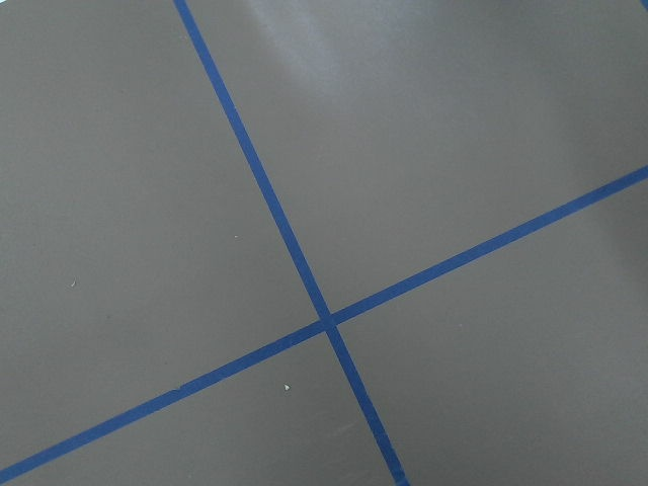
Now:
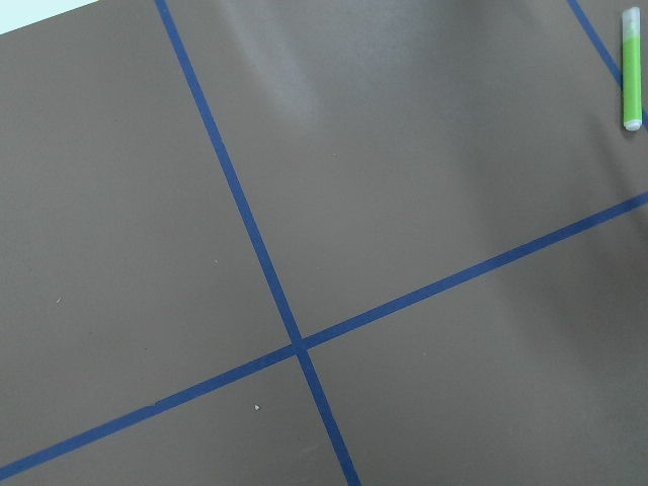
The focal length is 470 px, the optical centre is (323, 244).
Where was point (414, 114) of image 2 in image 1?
[439, 70]
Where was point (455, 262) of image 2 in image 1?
[489, 227]
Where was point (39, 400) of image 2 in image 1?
[60, 388]
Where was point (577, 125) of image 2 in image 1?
[616, 73]
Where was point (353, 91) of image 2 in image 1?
[373, 48]
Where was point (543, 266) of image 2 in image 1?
[584, 227]
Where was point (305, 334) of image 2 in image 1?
[333, 309]
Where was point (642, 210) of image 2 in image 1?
out of view
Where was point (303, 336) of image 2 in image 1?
[331, 311]
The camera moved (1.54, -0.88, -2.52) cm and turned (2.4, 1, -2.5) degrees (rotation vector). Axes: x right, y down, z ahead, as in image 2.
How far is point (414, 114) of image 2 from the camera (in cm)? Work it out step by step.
Match in image 1: (439, 70)
Lens distortion: small
Corrected for the turn = (439, 70) rotated by (-2.4, -1, 2.5) degrees = (436, 98)
Shift in x = 436 - 414 = 22 px
Pixels from centre = 436 - 323 = 113 px
Depth = (focal length × move right - pixels from centre × move ahead) / shift = (470 × 1.54 - 113 × (-2.52)) / 22 = (723.8 - (-284.76)) / 22 = 1008.56 / 22 = 45.8 cm
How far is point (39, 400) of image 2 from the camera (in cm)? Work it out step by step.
Match in image 1: (60, 388)
Lens distortion: small
Corrected for the turn = (60, 388) rotated by (-2.4, -1, 2.5) degrees = (39, 399)
Shift in y = 399 - 400 = -1 px, too small to triangulate
Estimated depth ≈ 40.3 cm
